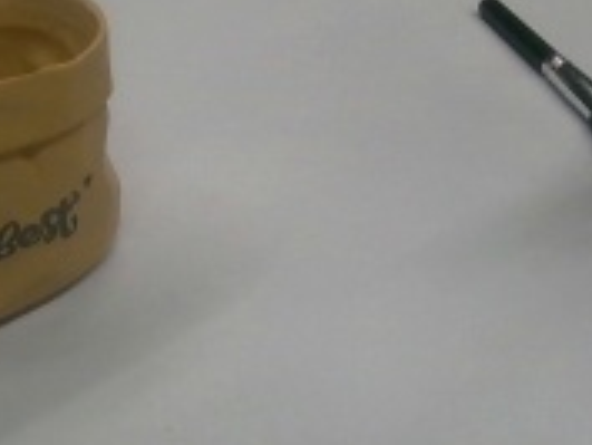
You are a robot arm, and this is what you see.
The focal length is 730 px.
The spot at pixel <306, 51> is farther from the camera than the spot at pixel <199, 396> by 6.3 in.
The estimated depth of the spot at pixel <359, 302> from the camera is 9.1 in.
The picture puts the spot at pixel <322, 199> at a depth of 10.6 in.
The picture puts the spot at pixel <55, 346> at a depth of 8.0 in.
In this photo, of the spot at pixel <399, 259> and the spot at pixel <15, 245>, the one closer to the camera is the spot at pixel <15, 245>.
